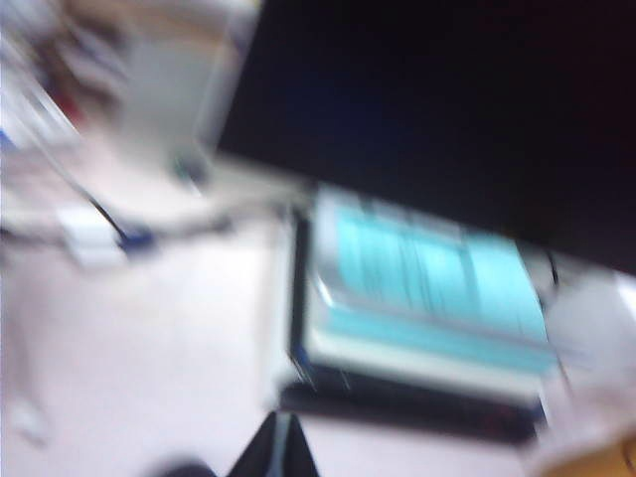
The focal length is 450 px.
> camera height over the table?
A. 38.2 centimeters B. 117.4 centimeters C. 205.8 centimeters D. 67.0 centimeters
A. 38.2 centimeters
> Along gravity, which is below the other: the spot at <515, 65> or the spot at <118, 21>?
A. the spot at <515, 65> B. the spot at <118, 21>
B. the spot at <118, 21>
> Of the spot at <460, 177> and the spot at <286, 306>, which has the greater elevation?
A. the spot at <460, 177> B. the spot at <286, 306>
A. the spot at <460, 177>
